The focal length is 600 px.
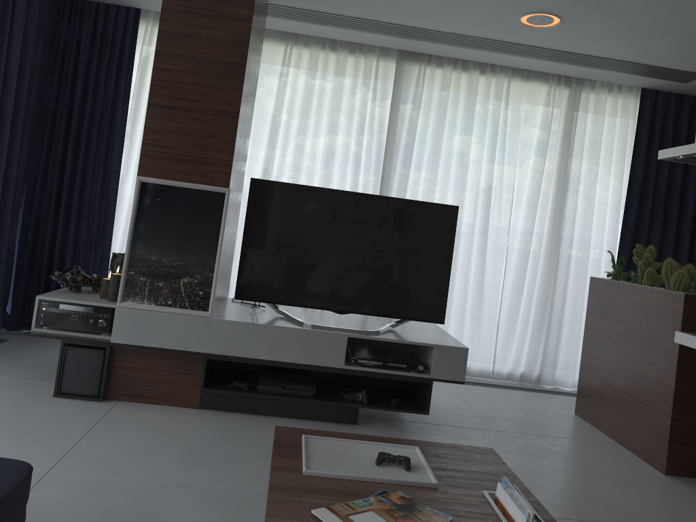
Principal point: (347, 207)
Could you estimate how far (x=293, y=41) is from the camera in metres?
4.86

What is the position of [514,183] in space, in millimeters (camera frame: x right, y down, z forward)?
(1368, -194, 4943)

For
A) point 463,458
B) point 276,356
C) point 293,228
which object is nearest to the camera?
point 463,458

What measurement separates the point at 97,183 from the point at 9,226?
0.68 meters

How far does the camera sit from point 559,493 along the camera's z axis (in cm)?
274

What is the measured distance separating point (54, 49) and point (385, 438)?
397 centimetres

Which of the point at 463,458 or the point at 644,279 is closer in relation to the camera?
the point at 463,458

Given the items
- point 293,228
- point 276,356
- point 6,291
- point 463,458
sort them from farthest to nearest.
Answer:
point 6,291
point 293,228
point 276,356
point 463,458

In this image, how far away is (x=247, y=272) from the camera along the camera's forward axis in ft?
11.3

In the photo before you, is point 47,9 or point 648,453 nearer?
point 648,453

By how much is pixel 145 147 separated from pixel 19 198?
1.78 meters

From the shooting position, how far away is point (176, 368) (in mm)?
3239

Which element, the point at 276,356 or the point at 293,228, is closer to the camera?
the point at 276,356

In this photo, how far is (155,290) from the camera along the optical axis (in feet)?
10.5

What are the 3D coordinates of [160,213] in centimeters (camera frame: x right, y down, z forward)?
(-101, 3, 324)

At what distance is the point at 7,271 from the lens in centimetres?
443

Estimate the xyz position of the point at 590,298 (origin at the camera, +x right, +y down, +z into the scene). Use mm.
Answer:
(1691, 632, 4190)

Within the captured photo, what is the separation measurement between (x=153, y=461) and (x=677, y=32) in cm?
380

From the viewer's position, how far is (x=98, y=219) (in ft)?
15.1

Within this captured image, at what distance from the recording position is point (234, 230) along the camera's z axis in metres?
3.86

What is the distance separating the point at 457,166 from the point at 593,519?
2.93 meters

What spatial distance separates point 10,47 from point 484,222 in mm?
3674

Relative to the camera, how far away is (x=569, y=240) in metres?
4.97
